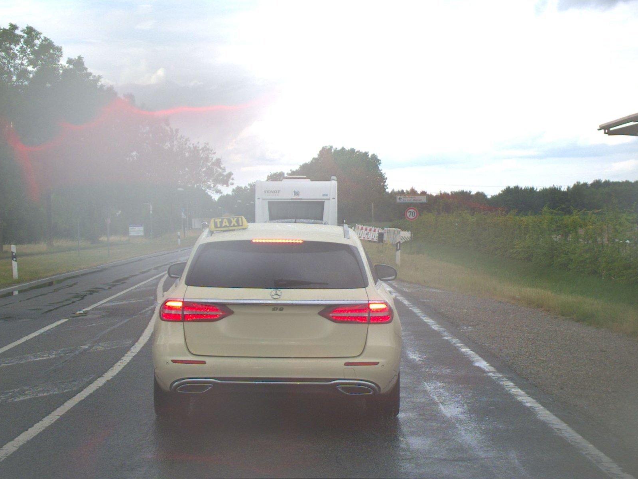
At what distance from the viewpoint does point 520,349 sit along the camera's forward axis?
647 inches

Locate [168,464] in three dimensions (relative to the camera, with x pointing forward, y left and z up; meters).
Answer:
(8.91, 0.99, -1.45)

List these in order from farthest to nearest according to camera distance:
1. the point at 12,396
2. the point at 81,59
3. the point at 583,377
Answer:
1. the point at 81,59
2. the point at 583,377
3. the point at 12,396

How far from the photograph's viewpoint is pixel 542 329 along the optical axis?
66.9 ft

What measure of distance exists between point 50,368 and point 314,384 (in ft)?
17.7

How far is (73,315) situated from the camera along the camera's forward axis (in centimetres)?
2190

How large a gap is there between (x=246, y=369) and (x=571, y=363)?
6513mm

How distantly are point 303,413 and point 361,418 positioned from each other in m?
0.40

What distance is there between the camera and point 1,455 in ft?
28.3

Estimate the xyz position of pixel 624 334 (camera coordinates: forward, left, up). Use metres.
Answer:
(19.50, -4.36, -1.34)

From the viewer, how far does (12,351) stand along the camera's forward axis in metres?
15.8

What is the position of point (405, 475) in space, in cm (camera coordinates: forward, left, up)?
(871, -55, -149)

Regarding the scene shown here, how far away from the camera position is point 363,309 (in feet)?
30.2

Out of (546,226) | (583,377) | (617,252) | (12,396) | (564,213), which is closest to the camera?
(12,396)

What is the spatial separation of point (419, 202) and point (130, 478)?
5364cm

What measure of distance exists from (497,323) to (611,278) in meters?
13.2

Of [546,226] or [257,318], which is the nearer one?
[257,318]

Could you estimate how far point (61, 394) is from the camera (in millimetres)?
11866

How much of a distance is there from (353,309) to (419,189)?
53151 mm

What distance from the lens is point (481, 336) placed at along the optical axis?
18207 millimetres

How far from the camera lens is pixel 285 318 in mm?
9270

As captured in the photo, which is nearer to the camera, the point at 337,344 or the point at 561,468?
the point at 561,468
